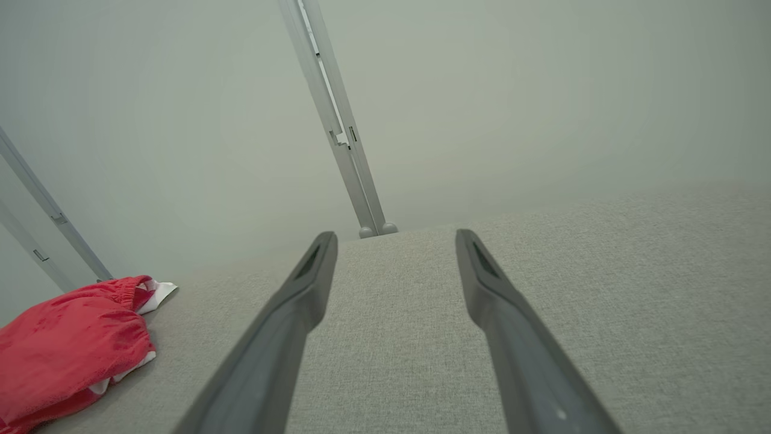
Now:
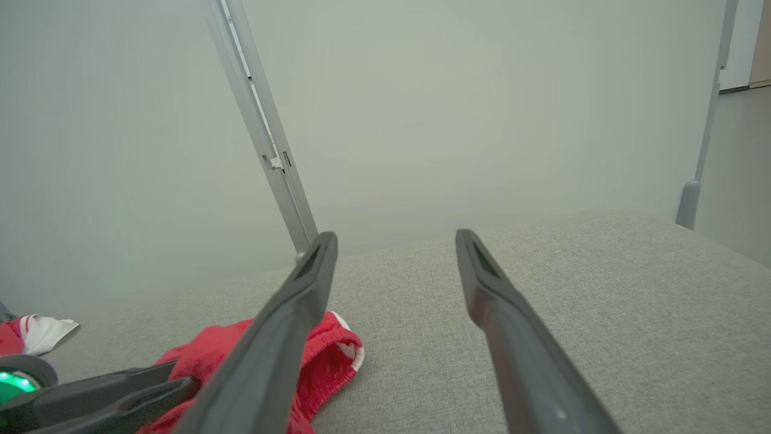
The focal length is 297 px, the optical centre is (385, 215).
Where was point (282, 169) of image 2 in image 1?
[347, 145]
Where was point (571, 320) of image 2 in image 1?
[691, 298]
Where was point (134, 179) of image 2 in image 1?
[214, 158]
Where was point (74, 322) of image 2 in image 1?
[173, 284]
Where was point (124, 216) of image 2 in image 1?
[206, 192]
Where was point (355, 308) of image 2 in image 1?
[437, 279]
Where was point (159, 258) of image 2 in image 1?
[236, 230]
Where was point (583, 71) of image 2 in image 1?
[686, 23]
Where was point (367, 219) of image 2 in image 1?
[431, 194]
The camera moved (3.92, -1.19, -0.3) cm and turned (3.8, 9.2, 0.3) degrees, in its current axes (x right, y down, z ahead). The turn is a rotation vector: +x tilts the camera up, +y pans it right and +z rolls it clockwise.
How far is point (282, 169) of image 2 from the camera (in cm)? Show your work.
Same point in image 1: (347, 145)
Lens distortion: small
With the camera's turn undone = (347, 145) rotated by (-3.8, -9.2, -0.3) degrees = (298, 164)
Parallax in x = 298 - 282 = 16 px
Pixels from centre = 298 - 385 = -87 px
Depth = (focal length × move right - pixels from centre × move ahead) / parallax = (297 × 3.92 - (-87) × (-0.3)) / 16 = (1164.24 - 26.1) / 16 = 1138.14 / 16 = 71.1 cm
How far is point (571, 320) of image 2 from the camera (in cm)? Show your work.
Same point in image 1: (691, 298)
Lens distortion: too large to triangulate
Depth by eye ≈ 26.2 cm
